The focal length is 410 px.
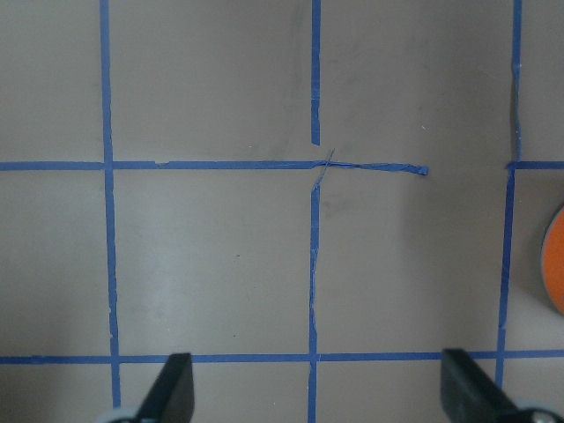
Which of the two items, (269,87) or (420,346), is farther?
(420,346)

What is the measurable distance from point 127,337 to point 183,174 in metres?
0.210

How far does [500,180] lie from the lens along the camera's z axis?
19.39 inches

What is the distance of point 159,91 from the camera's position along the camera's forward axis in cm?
47.3

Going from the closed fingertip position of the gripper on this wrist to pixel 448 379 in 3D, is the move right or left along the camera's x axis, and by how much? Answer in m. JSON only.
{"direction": "right", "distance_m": 0.044}

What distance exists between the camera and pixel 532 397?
0.519 meters

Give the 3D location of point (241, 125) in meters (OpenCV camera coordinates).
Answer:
(-0.048, -0.102, 0.479)

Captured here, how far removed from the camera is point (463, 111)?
48.4 centimetres

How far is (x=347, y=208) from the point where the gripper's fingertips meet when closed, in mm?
342

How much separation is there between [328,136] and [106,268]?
1.012ft

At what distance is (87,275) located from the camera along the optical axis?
1.610 feet

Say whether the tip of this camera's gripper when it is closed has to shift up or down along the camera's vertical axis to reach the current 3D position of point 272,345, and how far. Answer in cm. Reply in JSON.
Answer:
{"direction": "down", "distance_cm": 10.6}

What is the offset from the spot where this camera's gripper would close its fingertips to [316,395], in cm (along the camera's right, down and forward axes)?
(3.0, 17.0, 35.1)

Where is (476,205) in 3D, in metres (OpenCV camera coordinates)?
(0.234, -0.009, 0.494)

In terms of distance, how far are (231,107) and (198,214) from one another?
13.1 centimetres

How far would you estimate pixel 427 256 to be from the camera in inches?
19.63

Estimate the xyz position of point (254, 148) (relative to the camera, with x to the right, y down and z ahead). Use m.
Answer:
(-0.034, -0.076, 0.481)

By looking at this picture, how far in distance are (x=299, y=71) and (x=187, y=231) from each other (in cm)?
22.9

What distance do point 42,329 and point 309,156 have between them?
1.263ft

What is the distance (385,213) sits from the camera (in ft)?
1.615

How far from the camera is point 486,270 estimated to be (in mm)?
502

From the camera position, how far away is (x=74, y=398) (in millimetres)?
504

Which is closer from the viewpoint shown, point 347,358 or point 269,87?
point 269,87

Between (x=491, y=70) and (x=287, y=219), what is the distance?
0.975ft
